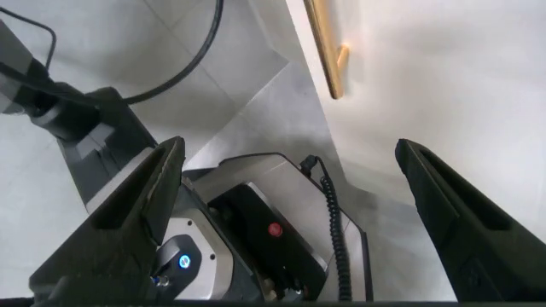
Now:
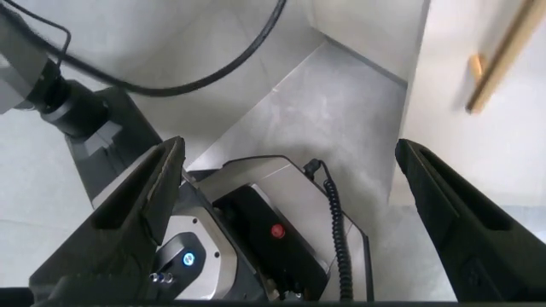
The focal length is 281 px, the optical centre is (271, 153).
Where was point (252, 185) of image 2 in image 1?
[249, 183]
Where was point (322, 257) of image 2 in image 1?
[320, 254]
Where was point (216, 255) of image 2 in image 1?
[211, 257]
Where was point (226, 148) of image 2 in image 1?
[221, 147]
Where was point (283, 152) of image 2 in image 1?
[279, 149]
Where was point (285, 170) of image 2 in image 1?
[281, 168]
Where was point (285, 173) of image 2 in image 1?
[281, 170]
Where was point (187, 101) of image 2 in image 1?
[180, 100]
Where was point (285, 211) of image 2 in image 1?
[282, 209]
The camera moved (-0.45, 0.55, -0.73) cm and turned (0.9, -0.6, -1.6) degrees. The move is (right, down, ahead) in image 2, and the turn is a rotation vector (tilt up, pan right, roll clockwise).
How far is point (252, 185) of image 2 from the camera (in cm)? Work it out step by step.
In image 1: (249, 183)
Lens distortion: small
Without the rotation = (249, 183) rotated by (-0.9, 0.6, 1.6) degrees = (251, 187)
Shift in y = 187 − 185 = 2 px, too small to triangulate
Depth ≈ 62.0 cm
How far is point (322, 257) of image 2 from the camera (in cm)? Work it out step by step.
In image 1: (320, 254)
Lens distortion: small
Without the rotation = (320, 254) rotated by (-0.9, 0.6, 1.6) degrees = (320, 261)
Shift in y = 261 − 257 = 4 px, too small to triangulate
Depth ≈ 52.7 cm
